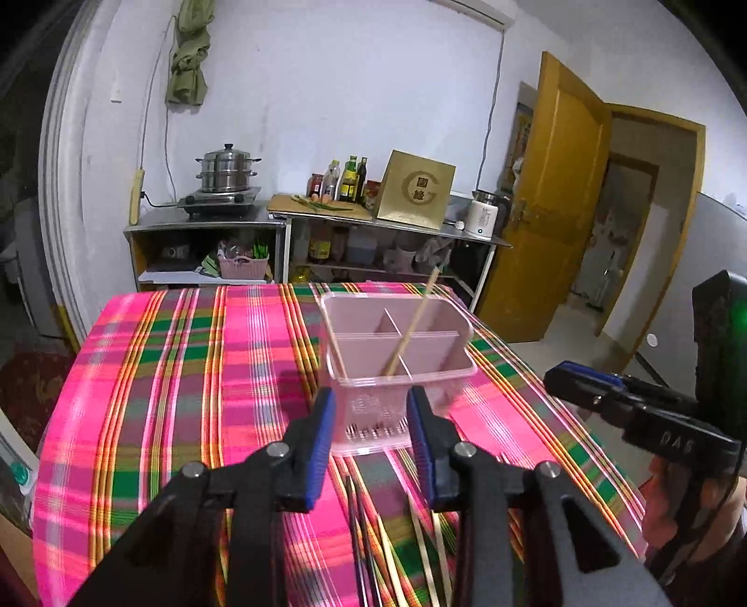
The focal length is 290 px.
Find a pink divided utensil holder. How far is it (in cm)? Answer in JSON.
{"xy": [369, 325], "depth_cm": 31.5}
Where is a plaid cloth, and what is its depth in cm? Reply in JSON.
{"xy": [177, 378], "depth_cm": 31.1}
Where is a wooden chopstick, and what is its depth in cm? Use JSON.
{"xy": [405, 342], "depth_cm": 27.2}
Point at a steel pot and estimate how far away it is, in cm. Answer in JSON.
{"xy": [227, 169], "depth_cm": 99.6}
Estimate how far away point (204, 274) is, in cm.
112.5
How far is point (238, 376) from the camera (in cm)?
34.4
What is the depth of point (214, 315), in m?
0.441
